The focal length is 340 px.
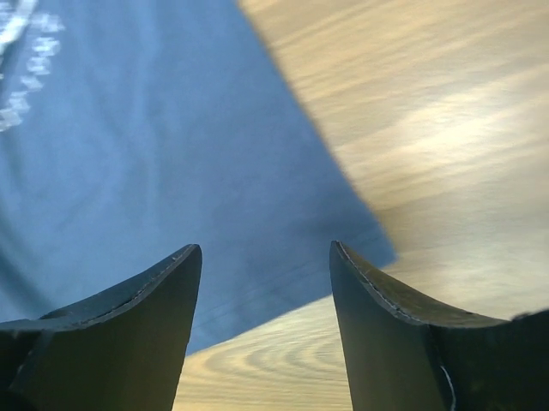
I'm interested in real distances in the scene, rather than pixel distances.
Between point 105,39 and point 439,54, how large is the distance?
0.751ft

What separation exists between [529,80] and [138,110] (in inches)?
9.40

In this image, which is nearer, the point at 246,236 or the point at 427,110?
the point at 427,110

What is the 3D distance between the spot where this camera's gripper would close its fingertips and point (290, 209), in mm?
68

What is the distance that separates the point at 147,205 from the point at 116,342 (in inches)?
7.56

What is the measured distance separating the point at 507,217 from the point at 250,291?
6.13 inches

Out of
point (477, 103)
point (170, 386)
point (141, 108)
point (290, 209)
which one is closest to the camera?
point (170, 386)

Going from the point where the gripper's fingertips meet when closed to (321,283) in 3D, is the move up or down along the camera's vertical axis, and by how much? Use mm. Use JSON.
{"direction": "down", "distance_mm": 28}

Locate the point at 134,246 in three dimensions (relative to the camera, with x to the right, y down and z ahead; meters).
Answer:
(-0.109, 0.029, 0.259)

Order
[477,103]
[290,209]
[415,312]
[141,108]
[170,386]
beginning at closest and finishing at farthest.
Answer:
[415,312], [170,386], [477,103], [290,209], [141,108]

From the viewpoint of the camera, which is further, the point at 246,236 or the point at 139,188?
the point at 139,188

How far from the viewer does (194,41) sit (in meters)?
0.225

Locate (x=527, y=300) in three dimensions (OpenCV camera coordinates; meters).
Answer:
(0.130, 0.048, 0.173)

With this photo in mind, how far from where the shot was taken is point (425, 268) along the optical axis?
188mm

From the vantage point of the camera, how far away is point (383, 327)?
75 mm

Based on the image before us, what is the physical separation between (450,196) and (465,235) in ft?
0.074

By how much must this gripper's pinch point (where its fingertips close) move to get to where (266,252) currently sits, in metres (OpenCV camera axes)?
(-0.001, 0.010, 0.072)

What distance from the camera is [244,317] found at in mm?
232

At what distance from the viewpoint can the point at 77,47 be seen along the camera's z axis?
259 millimetres

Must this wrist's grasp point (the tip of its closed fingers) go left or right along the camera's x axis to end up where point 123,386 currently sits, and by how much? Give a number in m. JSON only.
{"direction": "left", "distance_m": 0.029}

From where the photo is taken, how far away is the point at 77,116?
0.266m

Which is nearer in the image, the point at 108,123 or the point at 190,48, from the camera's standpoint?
the point at 190,48

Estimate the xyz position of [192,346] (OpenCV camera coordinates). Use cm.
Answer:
(-6.2, 10.3, 25.0)

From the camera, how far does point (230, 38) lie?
0.708 feet

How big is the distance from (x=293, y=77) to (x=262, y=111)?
28 millimetres

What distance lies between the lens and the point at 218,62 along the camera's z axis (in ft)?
0.722

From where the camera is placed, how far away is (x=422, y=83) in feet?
0.593
